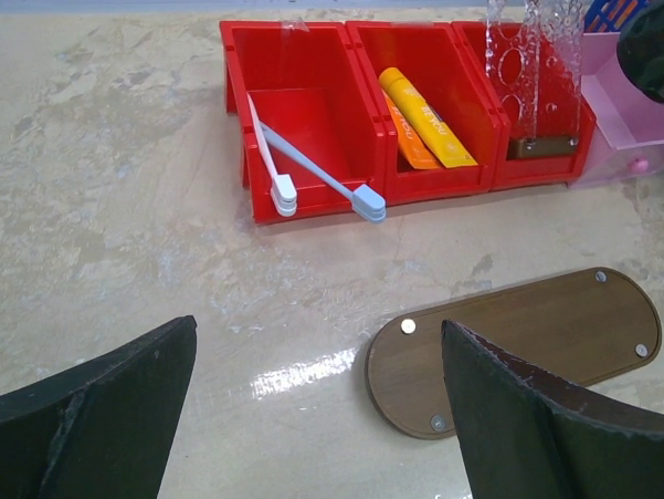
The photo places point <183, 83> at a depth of 451 mm.
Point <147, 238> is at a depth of 372 mm.
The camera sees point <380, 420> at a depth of 346 mm.
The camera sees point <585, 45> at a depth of 533 mm.
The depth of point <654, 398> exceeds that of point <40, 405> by 330 mm.
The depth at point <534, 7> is 408 mm.
